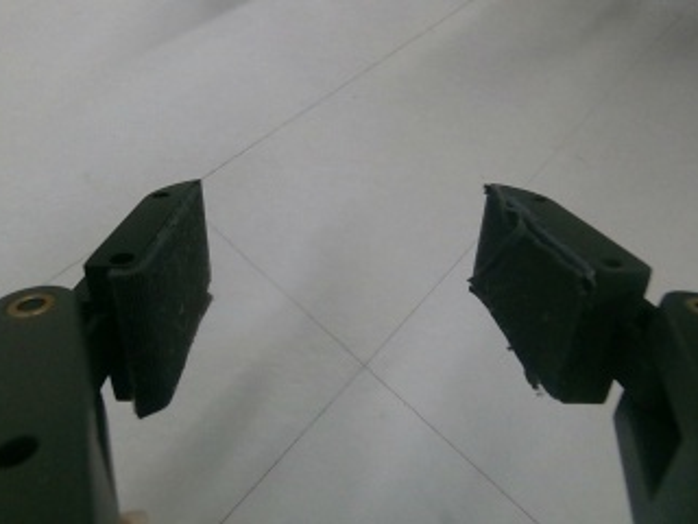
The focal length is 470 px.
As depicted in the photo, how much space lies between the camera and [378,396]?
0.146 metres

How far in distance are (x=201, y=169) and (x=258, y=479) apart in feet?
0.370

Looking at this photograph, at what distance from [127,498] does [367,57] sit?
0.668ft

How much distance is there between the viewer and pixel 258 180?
0.590 feet

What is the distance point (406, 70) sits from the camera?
22.6 cm

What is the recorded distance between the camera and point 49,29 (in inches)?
7.95

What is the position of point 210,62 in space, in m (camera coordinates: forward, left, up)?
(0.207, 0.062, 0.090)

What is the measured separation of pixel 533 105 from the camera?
22.7 centimetres

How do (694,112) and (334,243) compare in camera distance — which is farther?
(694,112)

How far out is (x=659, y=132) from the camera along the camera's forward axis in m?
0.234

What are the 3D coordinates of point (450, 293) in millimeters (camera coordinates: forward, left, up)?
(168, -35, -11)

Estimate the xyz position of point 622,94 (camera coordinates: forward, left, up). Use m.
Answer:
(0.243, -0.135, 0.083)

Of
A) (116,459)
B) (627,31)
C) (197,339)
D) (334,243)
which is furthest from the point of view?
(627,31)

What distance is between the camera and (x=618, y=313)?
7.9cm

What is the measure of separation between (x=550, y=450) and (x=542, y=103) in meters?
0.158

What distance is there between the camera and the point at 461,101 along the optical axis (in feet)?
0.724

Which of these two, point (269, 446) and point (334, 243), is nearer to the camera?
point (269, 446)

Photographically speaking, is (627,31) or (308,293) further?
(627,31)

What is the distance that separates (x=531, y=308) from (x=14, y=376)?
0.086 m

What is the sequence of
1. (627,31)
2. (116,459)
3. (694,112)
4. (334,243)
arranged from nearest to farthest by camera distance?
1. (116,459)
2. (334,243)
3. (694,112)
4. (627,31)

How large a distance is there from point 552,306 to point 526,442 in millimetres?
79

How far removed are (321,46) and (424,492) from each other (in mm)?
193

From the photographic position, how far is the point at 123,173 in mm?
171
